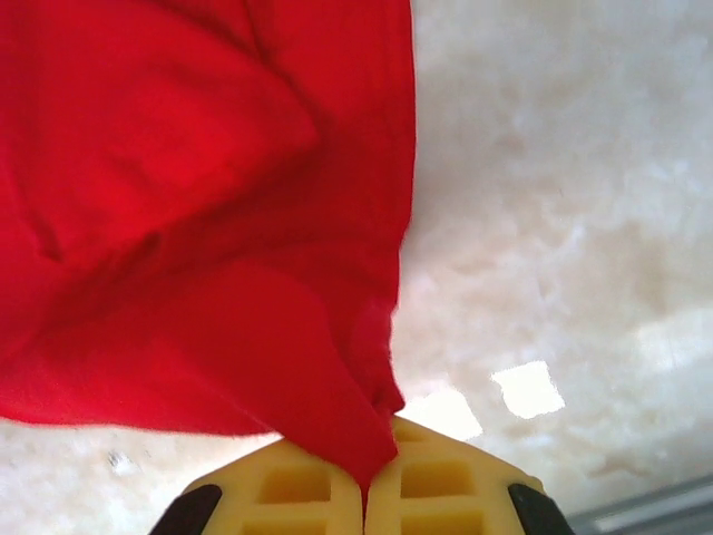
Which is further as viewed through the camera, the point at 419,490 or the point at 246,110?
the point at 246,110

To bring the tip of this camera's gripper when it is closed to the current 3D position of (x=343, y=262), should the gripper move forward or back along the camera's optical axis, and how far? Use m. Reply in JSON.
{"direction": "forward", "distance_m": 0.125}

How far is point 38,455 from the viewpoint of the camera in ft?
0.80

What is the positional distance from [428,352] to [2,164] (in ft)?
0.78

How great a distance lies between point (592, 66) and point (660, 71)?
3.1cm

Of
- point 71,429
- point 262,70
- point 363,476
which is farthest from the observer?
point 71,429

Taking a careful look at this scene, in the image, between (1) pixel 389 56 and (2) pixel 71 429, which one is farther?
(2) pixel 71 429

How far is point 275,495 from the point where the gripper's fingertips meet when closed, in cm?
2.6

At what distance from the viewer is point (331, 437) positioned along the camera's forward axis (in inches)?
3.11

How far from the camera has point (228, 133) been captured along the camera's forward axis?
0.21m

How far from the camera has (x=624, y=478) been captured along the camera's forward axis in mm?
219

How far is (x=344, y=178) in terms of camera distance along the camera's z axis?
0.716ft

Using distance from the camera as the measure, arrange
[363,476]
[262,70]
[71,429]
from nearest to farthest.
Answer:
[363,476] → [262,70] → [71,429]

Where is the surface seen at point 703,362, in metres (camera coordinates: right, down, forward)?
(0.169, 0.044, 0.212)

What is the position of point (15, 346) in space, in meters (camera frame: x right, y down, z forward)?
(-0.172, 0.037, 0.219)

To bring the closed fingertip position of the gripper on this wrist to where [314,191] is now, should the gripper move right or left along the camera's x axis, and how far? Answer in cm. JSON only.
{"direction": "left", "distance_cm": 2.2}

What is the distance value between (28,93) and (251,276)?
149 millimetres

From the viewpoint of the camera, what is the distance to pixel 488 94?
0.21 meters

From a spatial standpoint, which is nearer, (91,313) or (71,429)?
(91,313)

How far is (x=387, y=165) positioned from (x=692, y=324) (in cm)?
16.8

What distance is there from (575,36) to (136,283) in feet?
0.81

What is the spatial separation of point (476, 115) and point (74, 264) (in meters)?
0.22

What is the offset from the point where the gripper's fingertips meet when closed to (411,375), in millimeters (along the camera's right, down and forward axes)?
(27, 17, 131)

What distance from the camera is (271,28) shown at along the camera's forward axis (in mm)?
213

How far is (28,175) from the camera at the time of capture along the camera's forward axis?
22.3 centimetres

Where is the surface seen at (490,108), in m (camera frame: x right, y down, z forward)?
(0.065, -0.080, 0.213)

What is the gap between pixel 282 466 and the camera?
7.1 centimetres
